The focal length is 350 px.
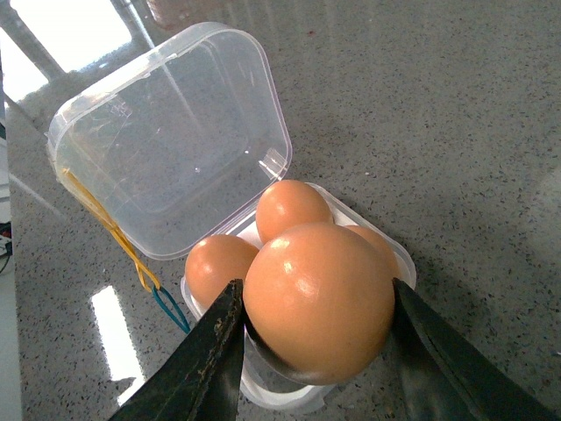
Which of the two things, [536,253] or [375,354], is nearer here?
[375,354]

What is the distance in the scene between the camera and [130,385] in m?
0.212

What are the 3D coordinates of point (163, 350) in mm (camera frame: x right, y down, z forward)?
(-75, 87, 222)

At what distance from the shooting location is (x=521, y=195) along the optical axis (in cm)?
21.8

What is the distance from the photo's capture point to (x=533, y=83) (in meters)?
0.274

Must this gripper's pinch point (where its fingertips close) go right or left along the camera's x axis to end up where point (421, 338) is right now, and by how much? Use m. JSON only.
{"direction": "right", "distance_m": 0.022}

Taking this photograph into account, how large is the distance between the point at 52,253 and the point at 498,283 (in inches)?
13.67

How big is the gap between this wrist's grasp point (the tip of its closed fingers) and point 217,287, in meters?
0.085

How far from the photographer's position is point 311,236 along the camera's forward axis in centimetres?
9.3

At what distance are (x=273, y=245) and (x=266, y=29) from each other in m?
0.483

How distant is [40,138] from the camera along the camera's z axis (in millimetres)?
470

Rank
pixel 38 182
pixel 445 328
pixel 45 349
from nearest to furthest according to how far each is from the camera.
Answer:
1. pixel 445 328
2. pixel 45 349
3. pixel 38 182

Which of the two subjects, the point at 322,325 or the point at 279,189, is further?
the point at 279,189

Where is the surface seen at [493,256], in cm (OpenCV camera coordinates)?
(12.2, 2.4, 19.9)

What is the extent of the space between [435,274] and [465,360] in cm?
14.5

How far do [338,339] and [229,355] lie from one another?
0.026 metres

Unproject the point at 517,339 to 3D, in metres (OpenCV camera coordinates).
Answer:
(0.117, 0.062, 0.170)

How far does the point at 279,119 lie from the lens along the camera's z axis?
0.195 m

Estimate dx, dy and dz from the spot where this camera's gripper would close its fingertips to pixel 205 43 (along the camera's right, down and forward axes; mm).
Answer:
(-43, -102, 60)

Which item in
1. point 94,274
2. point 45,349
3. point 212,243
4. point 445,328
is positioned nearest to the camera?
point 445,328

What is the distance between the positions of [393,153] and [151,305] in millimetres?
213

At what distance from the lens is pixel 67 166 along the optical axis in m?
0.146

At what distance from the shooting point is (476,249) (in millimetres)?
205

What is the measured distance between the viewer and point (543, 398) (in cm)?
15.4

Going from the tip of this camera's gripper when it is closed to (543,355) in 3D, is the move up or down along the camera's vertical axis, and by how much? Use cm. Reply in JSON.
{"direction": "down", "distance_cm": 4.4}

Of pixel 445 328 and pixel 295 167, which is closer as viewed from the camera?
pixel 445 328

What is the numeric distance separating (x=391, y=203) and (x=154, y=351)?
0.185 meters
